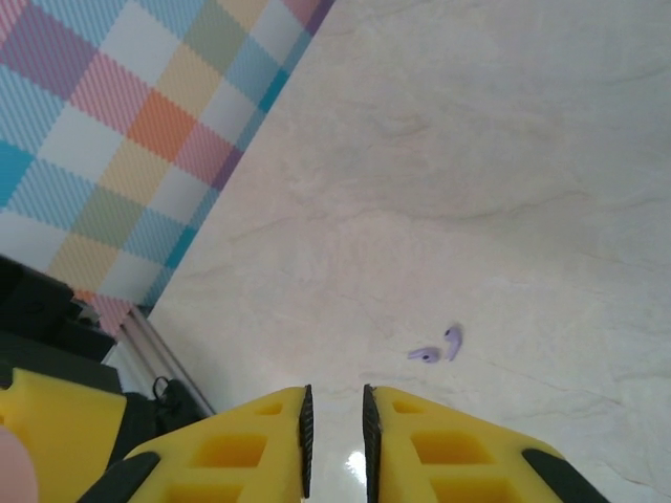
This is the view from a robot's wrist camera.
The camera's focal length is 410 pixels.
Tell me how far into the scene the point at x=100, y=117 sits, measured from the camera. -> Close to 609 millimetres.
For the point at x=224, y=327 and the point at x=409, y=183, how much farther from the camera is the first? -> Looks like 99 millimetres.
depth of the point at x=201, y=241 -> Estimated at 707 millimetres.
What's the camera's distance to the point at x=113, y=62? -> 594 millimetres.
